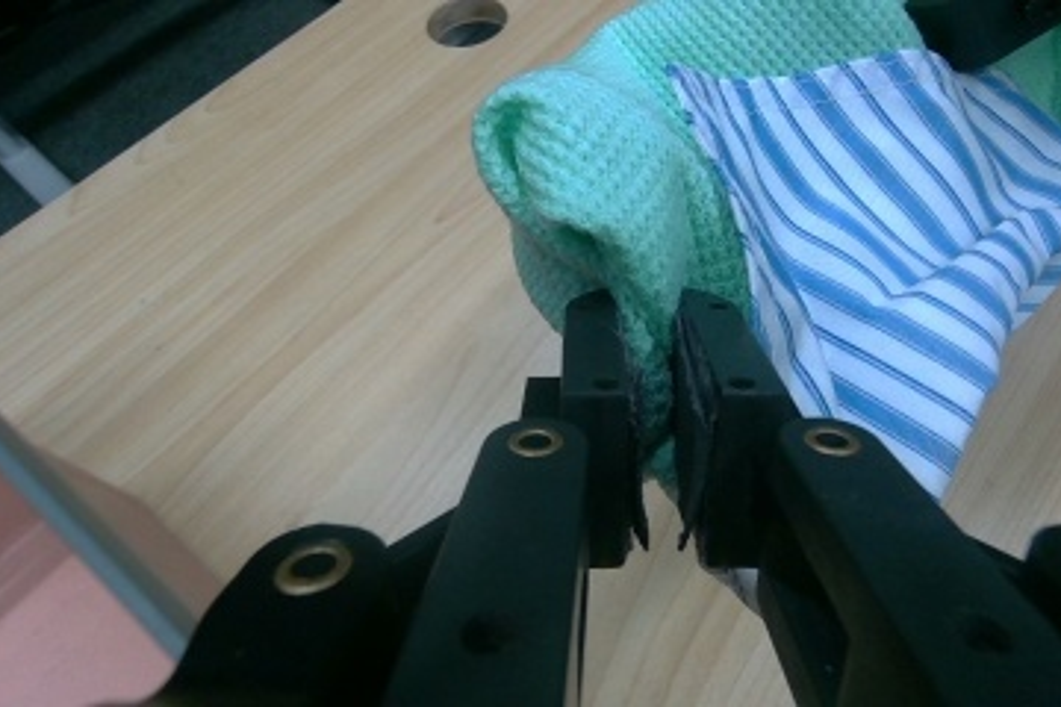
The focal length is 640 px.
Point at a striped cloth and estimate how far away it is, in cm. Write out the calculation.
Location: (923, 204)
Edges: (682, 102), (1019, 320)
Size in the image = √((1019 − 682)² + (320 − 102)²) = 401 px
Physical size ≈ 7.5 cm
Depth = focal length × physical size ÷ size in the image = 640 × 7.5 ÷ 401 = 12.0 cm
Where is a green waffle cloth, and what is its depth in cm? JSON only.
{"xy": [599, 175], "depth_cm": 9.7}
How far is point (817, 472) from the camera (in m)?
0.068
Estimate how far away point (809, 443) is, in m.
0.074
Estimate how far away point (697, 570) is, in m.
0.226
